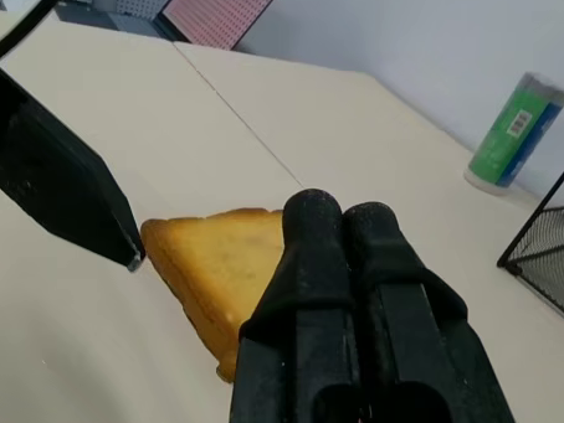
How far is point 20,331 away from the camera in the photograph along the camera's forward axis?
0.231m

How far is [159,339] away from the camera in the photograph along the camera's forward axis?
0.253 m

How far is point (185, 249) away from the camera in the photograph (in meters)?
0.286

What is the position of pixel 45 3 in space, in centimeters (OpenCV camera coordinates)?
(-9.6, -8.5, 19.5)

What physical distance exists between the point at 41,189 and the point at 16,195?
16 mm

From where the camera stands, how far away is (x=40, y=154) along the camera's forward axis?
0.142 m

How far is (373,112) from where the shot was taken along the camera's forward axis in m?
0.688

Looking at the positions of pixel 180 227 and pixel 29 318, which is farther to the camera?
pixel 180 227

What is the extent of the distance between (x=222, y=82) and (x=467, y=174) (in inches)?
12.59

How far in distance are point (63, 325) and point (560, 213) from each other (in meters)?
0.419

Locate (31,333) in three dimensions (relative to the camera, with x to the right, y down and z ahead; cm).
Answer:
(-11.7, 5.7, 23.2)

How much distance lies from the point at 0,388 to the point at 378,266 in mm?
199

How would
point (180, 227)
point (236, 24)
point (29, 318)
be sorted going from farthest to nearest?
point (236, 24), point (180, 227), point (29, 318)

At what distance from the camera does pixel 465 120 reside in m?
0.717

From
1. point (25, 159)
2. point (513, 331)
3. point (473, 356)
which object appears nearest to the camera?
point (473, 356)

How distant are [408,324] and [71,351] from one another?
210 millimetres

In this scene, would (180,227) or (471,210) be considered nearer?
(180,227)

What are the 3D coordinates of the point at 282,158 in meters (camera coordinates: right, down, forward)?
(0.001, -0.052, 0.473)

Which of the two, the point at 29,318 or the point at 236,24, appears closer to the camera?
the point at 29,318

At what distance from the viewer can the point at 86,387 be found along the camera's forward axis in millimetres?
220

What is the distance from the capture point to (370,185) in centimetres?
48.9

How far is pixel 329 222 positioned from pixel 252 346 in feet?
0.097

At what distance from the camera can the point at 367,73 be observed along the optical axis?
860 mm
